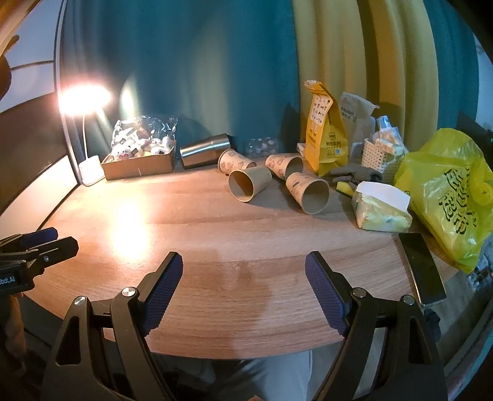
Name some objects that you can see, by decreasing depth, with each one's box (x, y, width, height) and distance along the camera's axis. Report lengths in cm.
1. clear plastic container: [245, 137, 34, 22]; 59.4 cm
2. plush toy: [162, 136, 12, 18]; 55.5 cm
3. stainless steel tumbler: [180, 134, 51, 35]; 54.9 cm
4. plush toy: [151, 146, 18, 9]; 53.8 cm
5. cardboard box: [102, 150, 73, 30]; 52.4 cm
6. paper cup: [218, 149, 39, 26]; 48.0 cm
7. plush toy: [111, 144, 22, 16]; 47.8 cm
8. yellow paper bag: [304, 81, 44, 95]; 46.0 cm
9. paper cup: [228, 166, 44, 36]; 44.7 cm
10. paper cup: [265, 155, 38, 25]; 44.6 cm
11. white woven basket: [361, 139, 43, 45]; 40.6 cm
12. gray glove: [328, 163, 54, 22]; 39.0 cm
13. paper cup: [286, 172, 43, 42]; 38.0 cm

